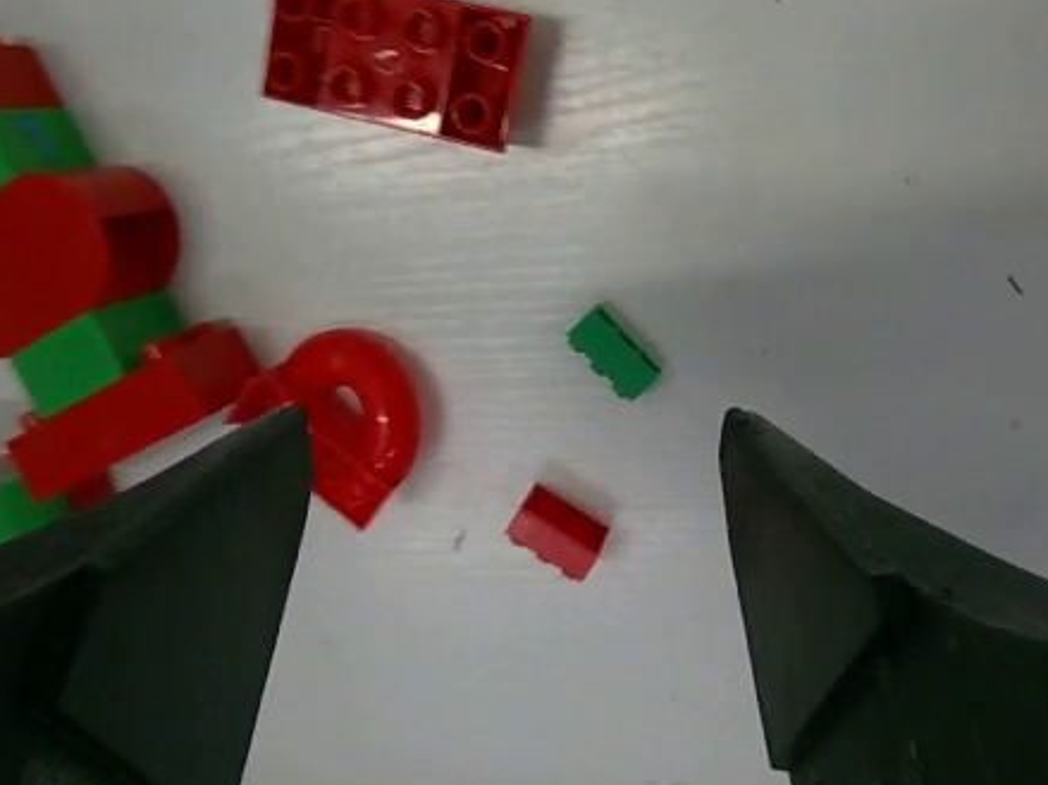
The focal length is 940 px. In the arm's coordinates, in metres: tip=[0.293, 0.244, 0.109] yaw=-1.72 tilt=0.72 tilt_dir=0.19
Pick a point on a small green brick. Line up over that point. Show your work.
Small green brick: pixel (617, 351)
Spot straight below the gripper: (626, 323)
Offset right in the picture ~ -0.002 m
Offset up in the picture ~ -0.006 m
Picture right, in the arm's axes = (cos(yaw), sin(yaw)) = (cos(-1.72), sin(-1.72)) = (-0.149, -0.989)
Picture up, in the arm's axes = (-sin(yaw), cos(yaw)) = (0.989, -0.149)
Move = offset right * picture right + offset up * picture up = -0.002 * (-0.149, -0.989) + (-0.006) * (0.989, -0.149) = (-0.006, 0.003) m
Target = tip + move = (0.293, 0.244) + (-0.006, 0.003) = (0.287, 0.247) m
Length of the move = sqrt((-0.006)**2 + 0.003**2) = 0.007 m
Lined up to begin with (within 0.02 m)? 0.007 < 0.02, so yes
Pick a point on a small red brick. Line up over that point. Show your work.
Small red brick: pixel (552, 533)
Spot straight below the gripper: (626, 323)
Offset right in the picture ~ -0.016 m
Offset up in the picture ~ -0.054 m
Picture right, in the arm's axes = (cos(yaw), sin(yaw)) = (cos(-1.72), sin(-1.72)) = (-0.149, -0.989)
Picture up, in the arm's axes = (-sin(yaw), cos(yaw)) = (0.989, -0.149)
Move = offset right * picture right + offset up * picture up = -0.016 * (-0.149, -0.989) + (-0.054) * (0.989, -0.149) = (-0.051, 0.024) m
Target = tip + move = (0.293, 0.244) + (-0.051, 0.024) = (0.242, 0.268) m
Length of the move = sqrt((-0.051)**2 + 0.024**2) = 0.056 m
Lined up to begin with (within 0.02 m)? 0.056 >= 0.02, so no
